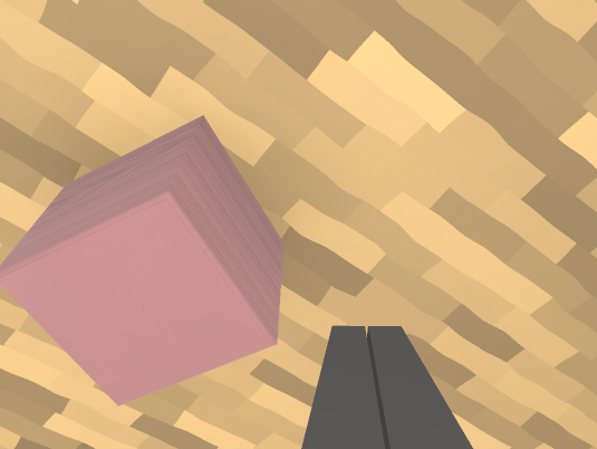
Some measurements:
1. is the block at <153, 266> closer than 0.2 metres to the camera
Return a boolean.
True
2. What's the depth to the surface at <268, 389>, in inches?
Roughly 8.9 inches
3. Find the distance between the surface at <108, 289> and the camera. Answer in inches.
Roughly 5.4 inches
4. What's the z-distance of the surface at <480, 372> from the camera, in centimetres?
Roughly 22.0 centimetres
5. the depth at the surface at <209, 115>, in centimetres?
Roughly 16.8 centimetres
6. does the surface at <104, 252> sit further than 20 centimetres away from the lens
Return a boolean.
False
